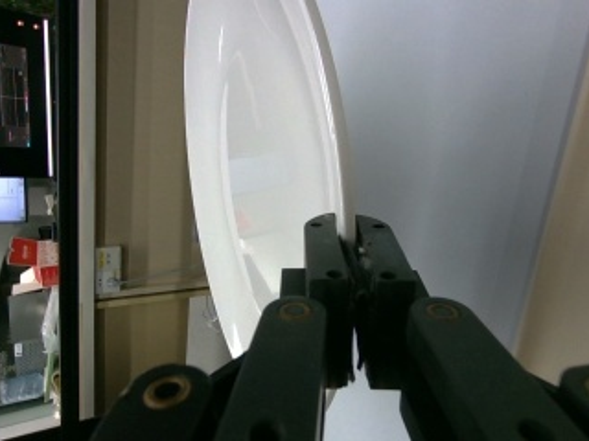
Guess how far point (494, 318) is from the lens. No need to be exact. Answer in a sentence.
Point (494, 318) lies at roughly 19 cm from the camera.
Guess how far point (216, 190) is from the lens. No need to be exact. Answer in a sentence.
Point (216, 190) lies at roughly 27 cm from the camera.
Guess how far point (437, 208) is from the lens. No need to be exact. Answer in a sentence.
Point (437, 208) lies at roughly 22 cm from the camera.
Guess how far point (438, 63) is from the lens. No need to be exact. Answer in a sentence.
Point (438, 63) lies at roughly 22 cm from the camera.
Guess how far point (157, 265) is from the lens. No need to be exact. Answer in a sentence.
Point (157, 265) lies at roughly 152 cm from the camera.
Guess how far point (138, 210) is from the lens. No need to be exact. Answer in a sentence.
Point (138, 210) lies at roughly 143 cm from the camera.
